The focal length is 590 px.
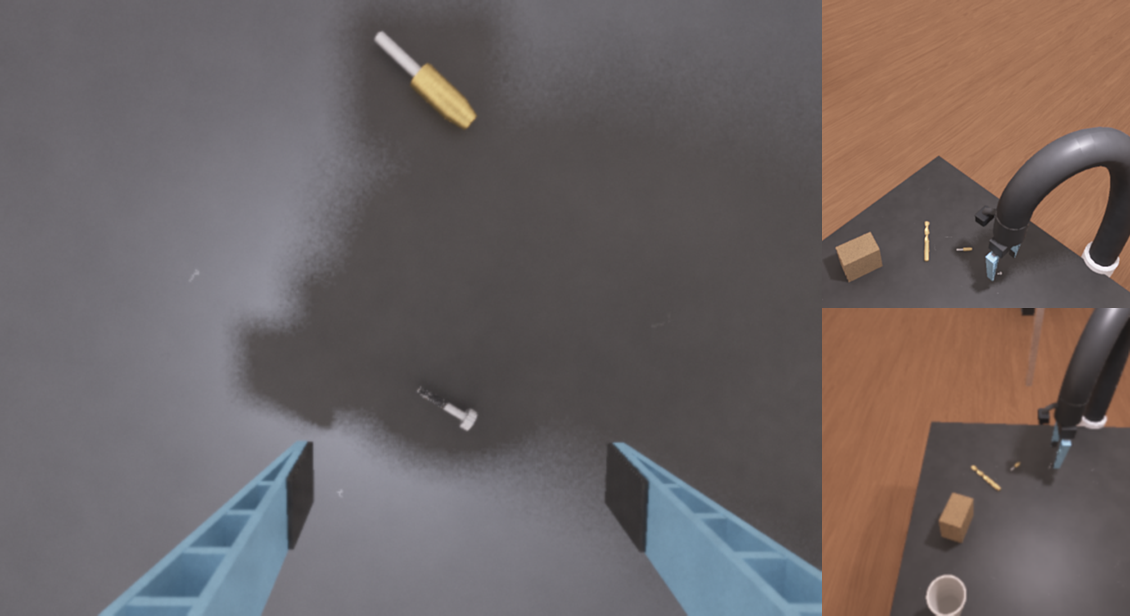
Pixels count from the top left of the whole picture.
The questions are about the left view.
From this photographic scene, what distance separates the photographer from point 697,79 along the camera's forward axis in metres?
0.194

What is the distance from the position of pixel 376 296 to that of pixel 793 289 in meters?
0.143

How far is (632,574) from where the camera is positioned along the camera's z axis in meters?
0.212

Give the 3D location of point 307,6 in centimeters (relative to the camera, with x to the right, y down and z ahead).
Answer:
(-3.3, -9.7, 19.1)

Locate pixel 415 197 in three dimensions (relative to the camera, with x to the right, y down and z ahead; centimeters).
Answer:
(0.2, -3.7, 19.7)

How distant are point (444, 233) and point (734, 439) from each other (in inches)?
4.92

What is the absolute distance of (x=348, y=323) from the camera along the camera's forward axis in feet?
0.662

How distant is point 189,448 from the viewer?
0.206 metres

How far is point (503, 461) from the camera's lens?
207 mm

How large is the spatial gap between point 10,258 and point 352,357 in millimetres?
120

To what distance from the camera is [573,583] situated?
0.697 feet

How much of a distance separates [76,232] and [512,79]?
154mm

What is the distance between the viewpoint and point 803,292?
0.662 ft

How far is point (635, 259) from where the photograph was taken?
0.200m
